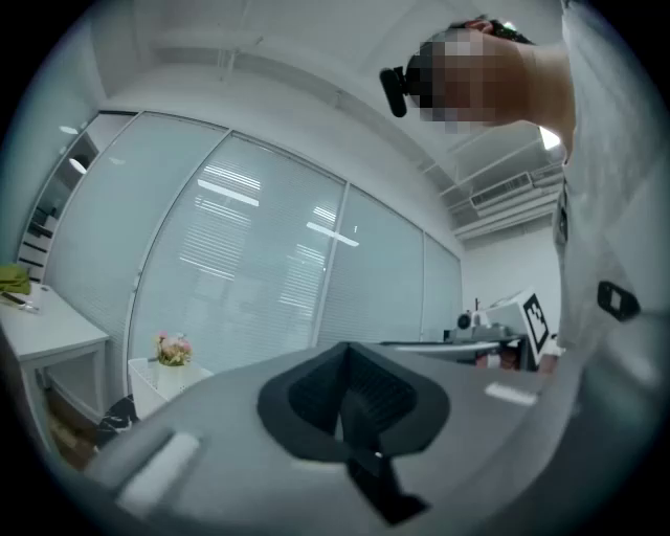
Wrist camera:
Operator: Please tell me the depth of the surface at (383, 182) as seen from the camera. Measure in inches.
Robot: approximately 61.6 in
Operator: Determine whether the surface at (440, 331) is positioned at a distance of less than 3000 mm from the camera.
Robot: yes
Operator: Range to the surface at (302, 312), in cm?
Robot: approximately 95.0 cm
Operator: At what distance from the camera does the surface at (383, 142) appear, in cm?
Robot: approximately 179.1 cm
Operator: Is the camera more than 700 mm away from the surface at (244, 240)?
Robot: yes
